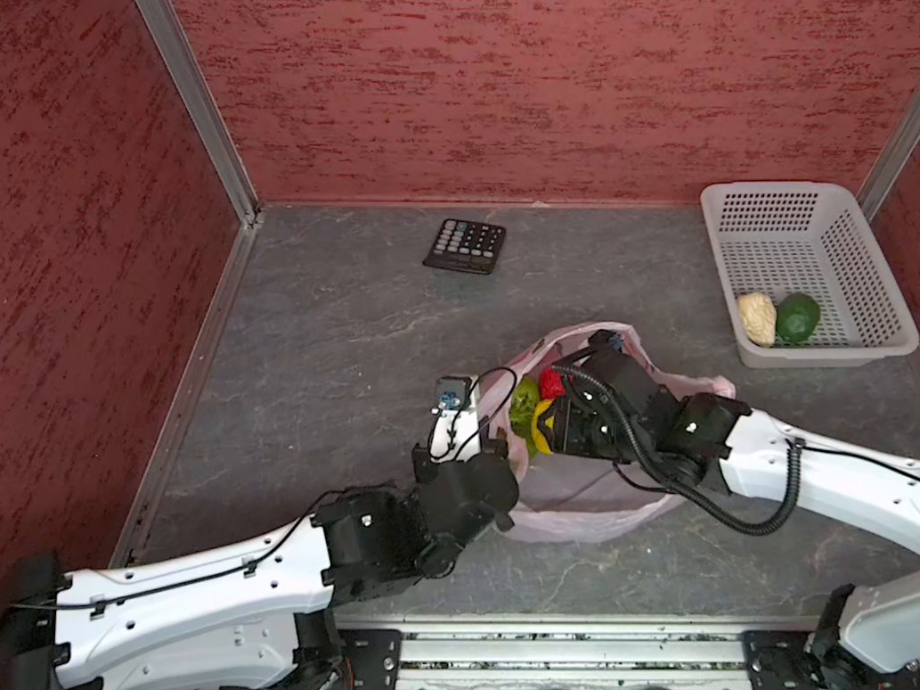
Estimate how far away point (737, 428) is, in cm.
57.1
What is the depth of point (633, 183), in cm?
123.3
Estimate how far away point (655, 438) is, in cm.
61.6
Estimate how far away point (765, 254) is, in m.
1.163
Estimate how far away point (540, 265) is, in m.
1.157
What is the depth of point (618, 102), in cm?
108.3
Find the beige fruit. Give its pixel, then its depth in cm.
(758, 315), 101.2 cm
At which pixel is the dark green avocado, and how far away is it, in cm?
(798, 316), 100.1 cm
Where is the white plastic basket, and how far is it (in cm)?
(814, 239), 118.1 cm
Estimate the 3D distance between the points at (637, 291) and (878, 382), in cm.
40.0
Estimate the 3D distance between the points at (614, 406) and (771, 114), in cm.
72.5
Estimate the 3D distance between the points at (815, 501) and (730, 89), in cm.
74.5
